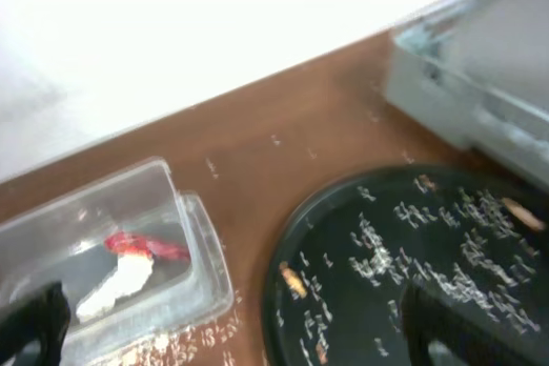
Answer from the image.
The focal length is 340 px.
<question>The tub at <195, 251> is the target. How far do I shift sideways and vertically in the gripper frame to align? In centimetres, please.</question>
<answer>left: 4.3 cm, down: 15.0 cm</answer>
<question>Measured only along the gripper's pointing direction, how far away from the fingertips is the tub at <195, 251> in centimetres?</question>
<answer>21.0 cm</answer>
